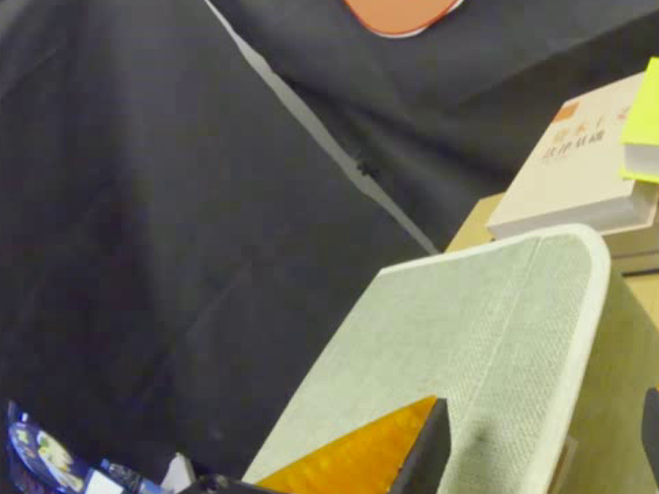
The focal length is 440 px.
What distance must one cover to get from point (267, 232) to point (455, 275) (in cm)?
76.6

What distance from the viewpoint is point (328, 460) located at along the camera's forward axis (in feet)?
0.370

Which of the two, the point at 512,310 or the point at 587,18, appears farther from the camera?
the point at 587,18

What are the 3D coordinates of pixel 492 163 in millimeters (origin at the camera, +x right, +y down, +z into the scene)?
(293, -176, 750)

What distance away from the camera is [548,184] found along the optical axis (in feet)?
1.191

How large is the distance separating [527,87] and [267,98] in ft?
1.984

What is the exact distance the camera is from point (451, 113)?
0.730 m

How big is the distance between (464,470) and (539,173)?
1.162ft

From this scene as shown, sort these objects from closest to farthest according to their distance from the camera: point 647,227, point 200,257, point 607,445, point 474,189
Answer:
point 607,445 < point 647,227 < point 474,189 < point 200,257

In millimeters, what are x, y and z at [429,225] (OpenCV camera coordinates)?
(237, -59, 1016)

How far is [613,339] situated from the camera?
16.2 cm

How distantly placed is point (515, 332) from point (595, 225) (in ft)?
0.667

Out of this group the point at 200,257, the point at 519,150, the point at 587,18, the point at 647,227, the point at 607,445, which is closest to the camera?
the point at 607,445

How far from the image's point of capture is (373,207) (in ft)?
3.348

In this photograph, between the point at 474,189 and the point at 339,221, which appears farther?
the point at 339,221

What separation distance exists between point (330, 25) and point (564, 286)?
31.41 inches

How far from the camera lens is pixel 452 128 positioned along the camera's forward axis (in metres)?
0.751

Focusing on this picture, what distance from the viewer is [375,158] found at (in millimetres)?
970

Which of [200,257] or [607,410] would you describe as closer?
[607,410]

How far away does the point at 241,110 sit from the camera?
0.957 m

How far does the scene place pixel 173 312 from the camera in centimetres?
93.9

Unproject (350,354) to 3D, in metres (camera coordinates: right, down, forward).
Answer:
(0.009, 0.077, 0.274)

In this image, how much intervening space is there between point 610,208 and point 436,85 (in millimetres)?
516
